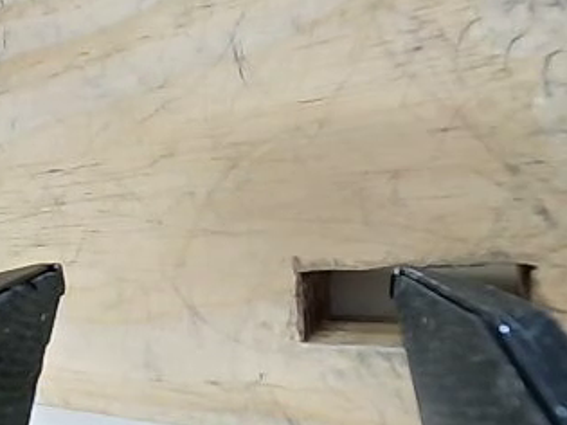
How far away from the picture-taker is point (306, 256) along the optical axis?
0.363ft

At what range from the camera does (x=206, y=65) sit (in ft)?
0.416

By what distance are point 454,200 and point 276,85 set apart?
1.75 inches

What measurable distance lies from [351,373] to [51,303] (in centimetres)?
5.7

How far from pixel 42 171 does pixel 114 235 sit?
3.2 cm

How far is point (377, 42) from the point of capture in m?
0.111

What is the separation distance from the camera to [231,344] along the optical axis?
11.5 centimetres

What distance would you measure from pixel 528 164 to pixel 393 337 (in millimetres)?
39

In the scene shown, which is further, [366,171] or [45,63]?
[45,63]

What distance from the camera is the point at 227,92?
0.406 feet

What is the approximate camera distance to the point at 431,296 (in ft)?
0.261

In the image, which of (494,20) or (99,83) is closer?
(494,20)

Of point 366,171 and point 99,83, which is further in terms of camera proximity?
point 99,83

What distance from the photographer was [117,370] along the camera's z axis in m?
0.128

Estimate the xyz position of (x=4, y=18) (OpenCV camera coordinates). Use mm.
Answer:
(-83, -57, 161)

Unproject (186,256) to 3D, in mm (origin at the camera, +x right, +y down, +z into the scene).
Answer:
(-22, 10, 123)

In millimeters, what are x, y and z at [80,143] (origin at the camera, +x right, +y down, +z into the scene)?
(-54, -18, 141)

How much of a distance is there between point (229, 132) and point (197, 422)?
6.5 cm

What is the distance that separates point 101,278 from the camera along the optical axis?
0.133 m

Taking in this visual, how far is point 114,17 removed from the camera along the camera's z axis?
14.1 cm

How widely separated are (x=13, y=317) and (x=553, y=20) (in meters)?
0.100
